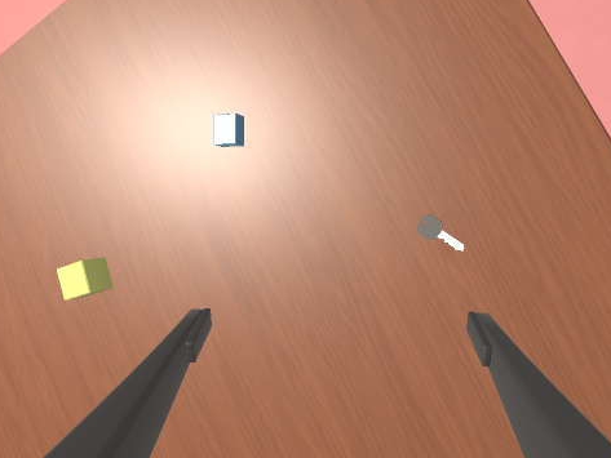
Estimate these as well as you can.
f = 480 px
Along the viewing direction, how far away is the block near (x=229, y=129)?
43.0 cm.
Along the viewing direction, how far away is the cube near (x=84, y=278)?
47.0 cm.
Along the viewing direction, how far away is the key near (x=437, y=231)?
38.7 cm.
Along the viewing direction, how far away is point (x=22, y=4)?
163.4 cm.
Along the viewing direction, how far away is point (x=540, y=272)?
36.5 cm.
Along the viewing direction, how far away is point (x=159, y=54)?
47.0 cm.
